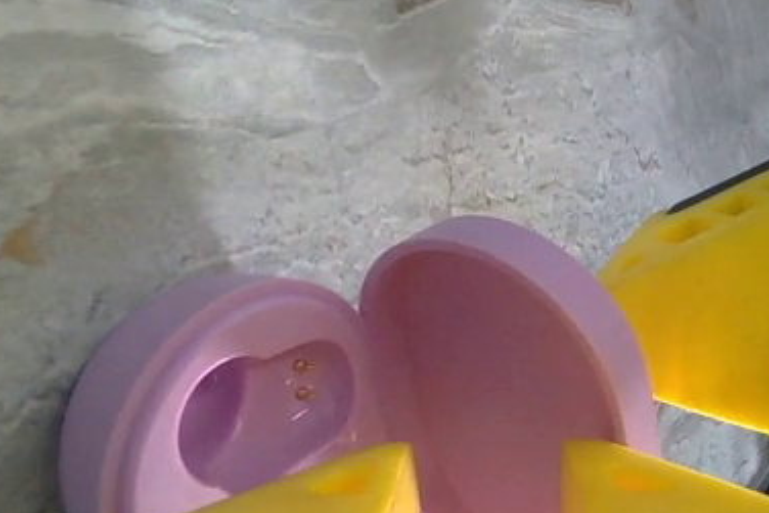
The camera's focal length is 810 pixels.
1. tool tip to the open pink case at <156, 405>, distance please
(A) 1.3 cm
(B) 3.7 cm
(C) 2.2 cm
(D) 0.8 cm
(B) 3.7 cm
